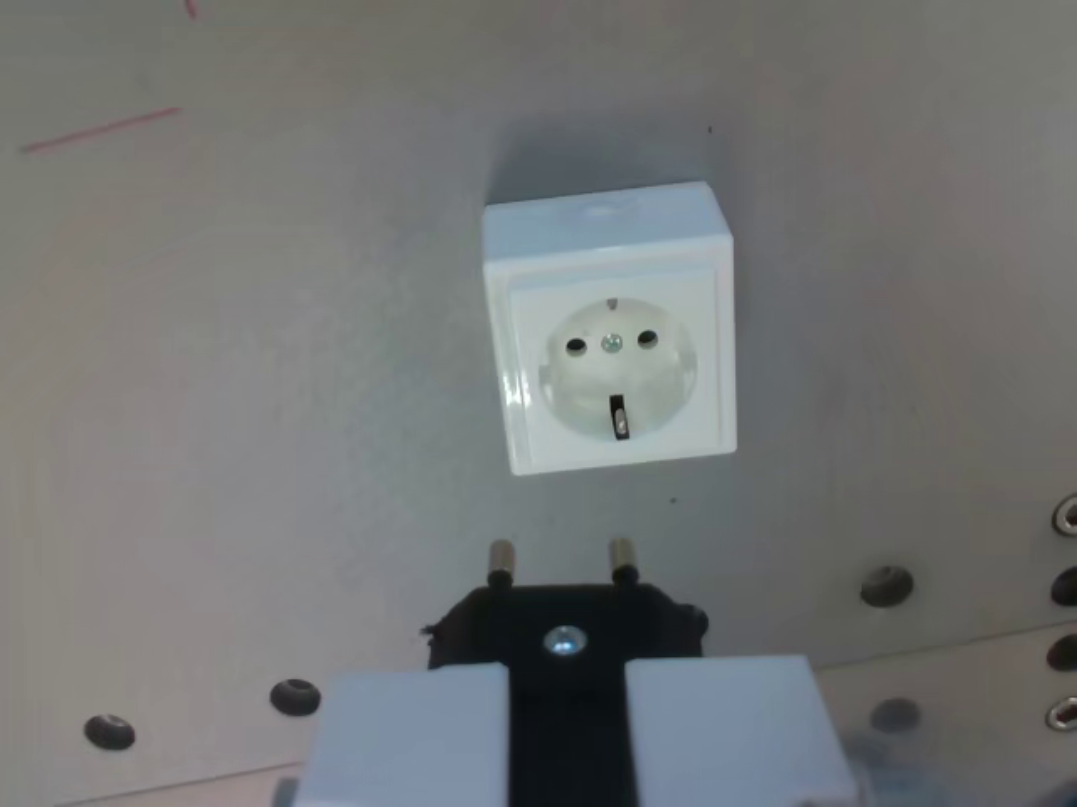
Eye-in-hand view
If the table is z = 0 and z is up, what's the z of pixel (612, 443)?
Approx. 5.1 cm.
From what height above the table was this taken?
Approx. 28.3 cm.
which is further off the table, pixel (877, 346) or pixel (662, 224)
Pixel (662, 224).
